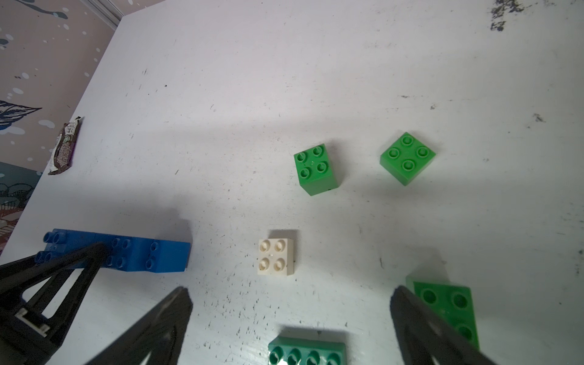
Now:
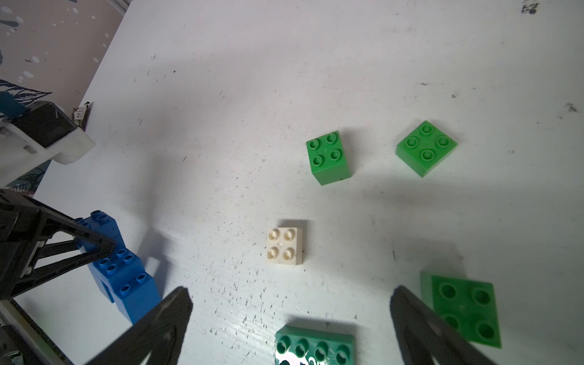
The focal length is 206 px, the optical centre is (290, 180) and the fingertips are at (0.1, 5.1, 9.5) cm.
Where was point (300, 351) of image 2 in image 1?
[292, 361]
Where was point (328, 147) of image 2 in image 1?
[314, 159]
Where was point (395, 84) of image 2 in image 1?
[377, 97]
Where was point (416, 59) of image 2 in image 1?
[396, 73]
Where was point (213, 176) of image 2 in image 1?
[206, 189]
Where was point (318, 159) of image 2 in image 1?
[305, 171]
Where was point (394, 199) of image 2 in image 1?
[379, 208]
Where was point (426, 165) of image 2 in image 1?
[407, 175]
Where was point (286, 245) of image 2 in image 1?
[276, 255]
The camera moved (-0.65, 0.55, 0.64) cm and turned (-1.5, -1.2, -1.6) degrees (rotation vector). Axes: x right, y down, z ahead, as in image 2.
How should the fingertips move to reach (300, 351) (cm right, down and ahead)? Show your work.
Match in image 1: (292, 361)
Lens distortion: small
Without the rotation = (292, 361) rotated by (1.5, 1.2, 1.6) degrees = (291, 352)
Shift in x = 291 - 300 = -9 px, too small to triangulate
Depth ~ 16.5 cm
Right of the camera ~ 0.8 cm
Down from the camera ~ 12.9 cm
From the fingertips = (right, down, depth) - fingertips = (0.8, 12.9, 16.5) - (0.1, 5.1, 9.5) = (0.7, 7.8, 7.0) cm
Between the fingers? no
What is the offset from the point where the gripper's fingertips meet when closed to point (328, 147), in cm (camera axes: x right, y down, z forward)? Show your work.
Match in image 1: (314, 159)
Lens distortion: small
Without the rotation = (314, 159) rotated by (1.5, 1.2, 1.6) degrees = (319, 154)
Shift in x = 319 - 328 = -9 px, too small to triangulate
Depth ~ 18.8 cm
Right of the camera ~ 3.4 cm
Down from the camera ~ -2.8 cm
From the fingertips = (right, down, depth) - fingertips = (3.4, -2.8, 18.8) - (0.1, 5.1, 9.5) = (3.3, -7.9, 9.3) cm
Between the fingers? no
